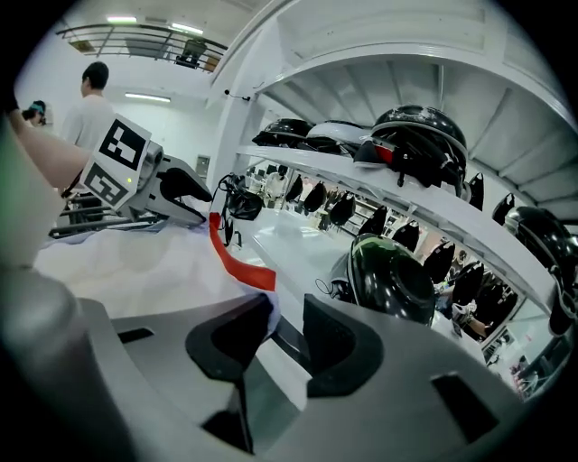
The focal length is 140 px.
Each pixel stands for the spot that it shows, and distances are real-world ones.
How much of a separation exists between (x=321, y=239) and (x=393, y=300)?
67.7 cm

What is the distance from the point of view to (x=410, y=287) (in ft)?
0.89

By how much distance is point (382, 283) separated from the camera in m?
0.31

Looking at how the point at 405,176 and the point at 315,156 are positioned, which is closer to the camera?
the point at 405,176

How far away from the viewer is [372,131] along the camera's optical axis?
12.23 inches

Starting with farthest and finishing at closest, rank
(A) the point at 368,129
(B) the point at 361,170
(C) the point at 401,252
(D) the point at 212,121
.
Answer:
1. (D) the point at 212,121
2. (A) the point at 368,129
3. (C) the point at 401,252
4. (B) the point at 361,170

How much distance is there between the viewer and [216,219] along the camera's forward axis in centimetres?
21.9

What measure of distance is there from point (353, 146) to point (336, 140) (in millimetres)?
77

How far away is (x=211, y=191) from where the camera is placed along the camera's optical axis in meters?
0.88

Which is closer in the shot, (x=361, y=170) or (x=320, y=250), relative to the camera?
(x=361, y=170)

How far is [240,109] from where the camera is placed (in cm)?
71.4

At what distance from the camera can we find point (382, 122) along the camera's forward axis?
0.843 ft

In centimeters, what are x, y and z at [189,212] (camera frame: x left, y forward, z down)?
(15.9, 18.3, -2.2)

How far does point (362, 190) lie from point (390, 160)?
641 mm

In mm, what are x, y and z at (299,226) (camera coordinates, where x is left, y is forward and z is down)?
(-64, 1046, 3)

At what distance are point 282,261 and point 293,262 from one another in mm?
55

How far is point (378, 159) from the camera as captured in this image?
0.25m
